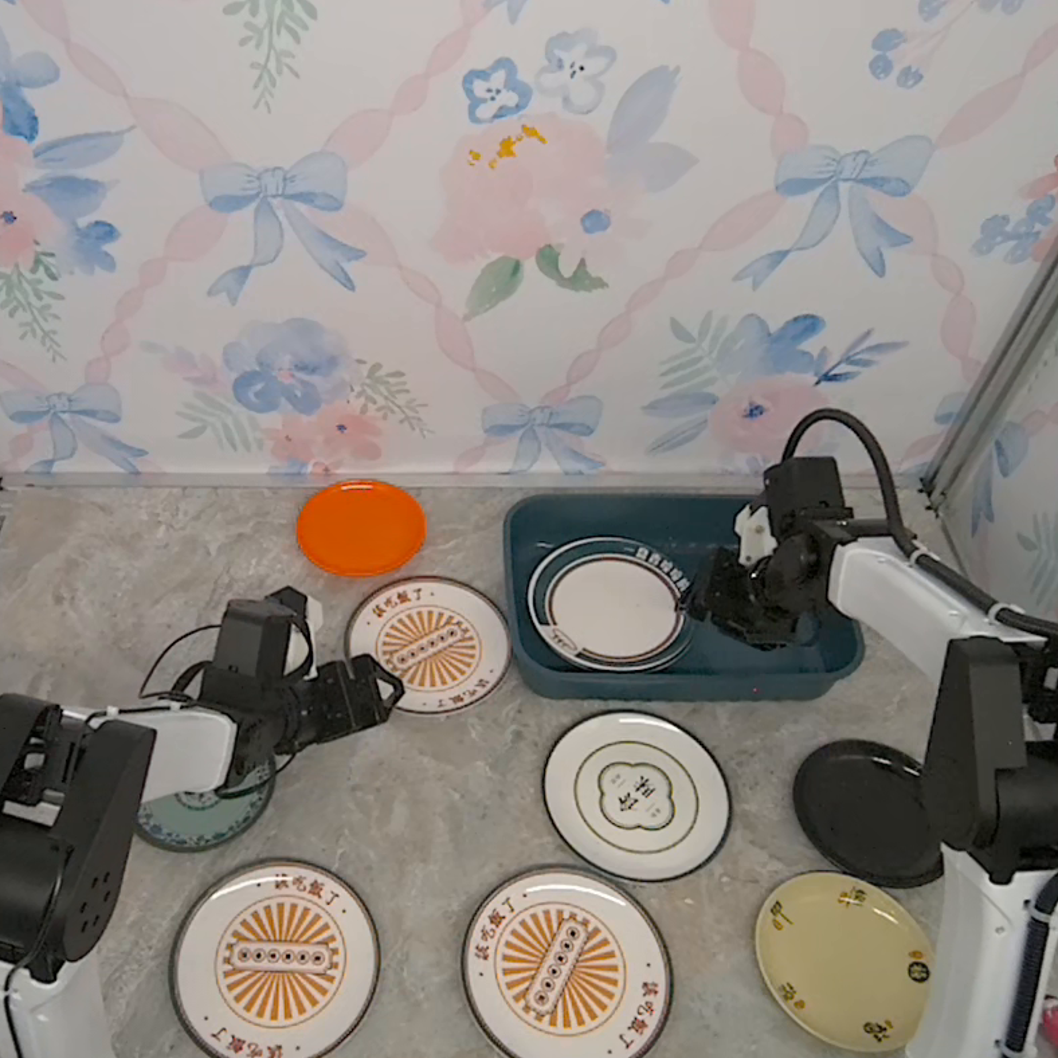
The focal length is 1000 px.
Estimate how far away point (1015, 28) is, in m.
0.863
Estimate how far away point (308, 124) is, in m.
0.936
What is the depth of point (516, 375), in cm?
115.3
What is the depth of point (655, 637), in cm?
106.1
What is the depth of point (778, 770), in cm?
98.2
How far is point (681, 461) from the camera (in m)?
1.255
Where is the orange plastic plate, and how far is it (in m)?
(351, 528), 1.183 m
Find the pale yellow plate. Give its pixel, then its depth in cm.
(846, 962), 86.2 cm
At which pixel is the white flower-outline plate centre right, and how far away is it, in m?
(630, 795), 0.963 m
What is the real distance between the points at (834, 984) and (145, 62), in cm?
100.1
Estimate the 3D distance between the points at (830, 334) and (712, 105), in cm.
31.3
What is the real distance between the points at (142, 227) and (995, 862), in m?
0.909
